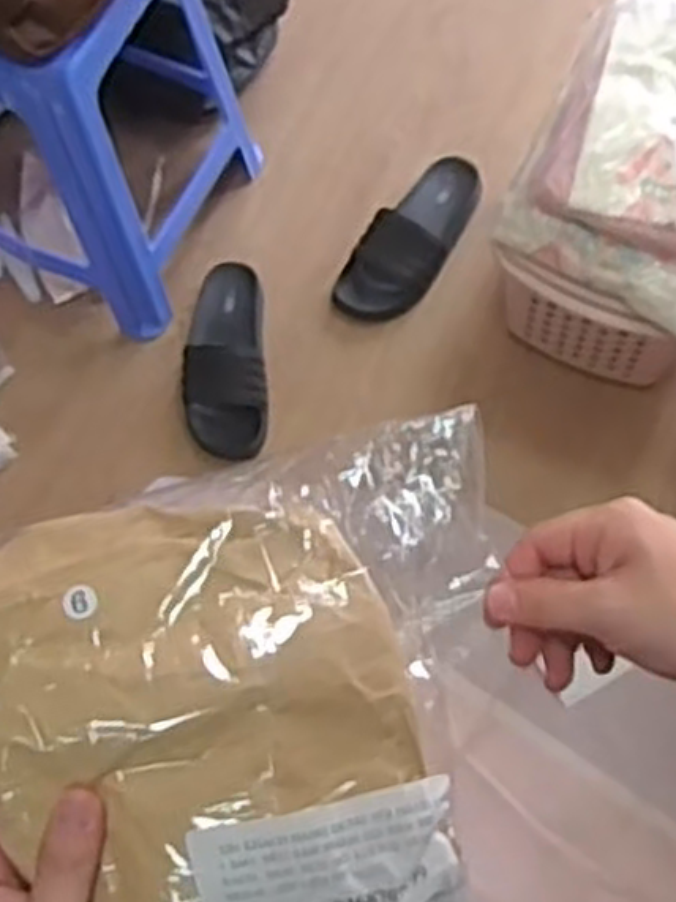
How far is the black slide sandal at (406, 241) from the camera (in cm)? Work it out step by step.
Edges: (460, 158), (359, 323)
Actual size: about 27.3 cm
Size in the image = sqrt((460 - 359)^2 + (323 - 158)^2) = 193 px
Focal length: about 1140 px
Depth = focal length * actual size / size in the image = 1140 * 27.3 / 193 = 161.3 cm
